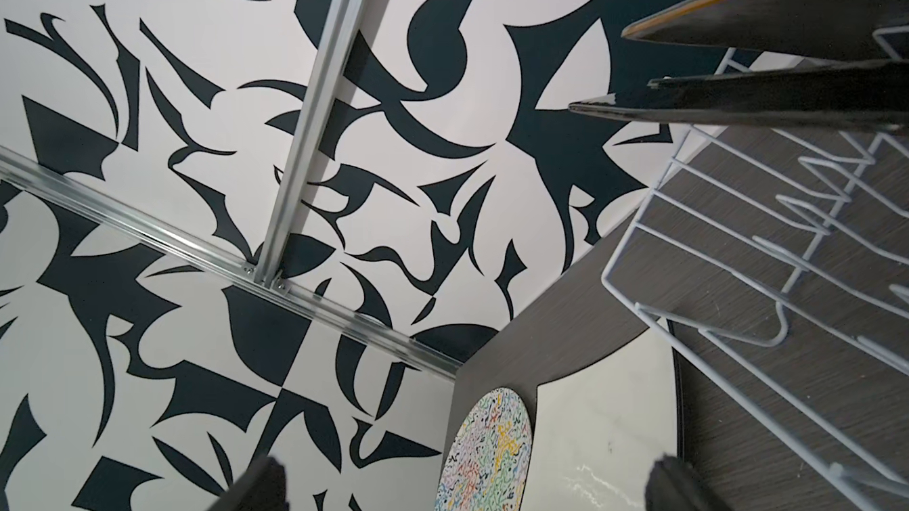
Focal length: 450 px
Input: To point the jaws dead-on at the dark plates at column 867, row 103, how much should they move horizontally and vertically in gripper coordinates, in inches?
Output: Right 3.6 inches, up 2.5 inches
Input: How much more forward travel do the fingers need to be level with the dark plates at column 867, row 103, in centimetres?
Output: 4.0 centimetres
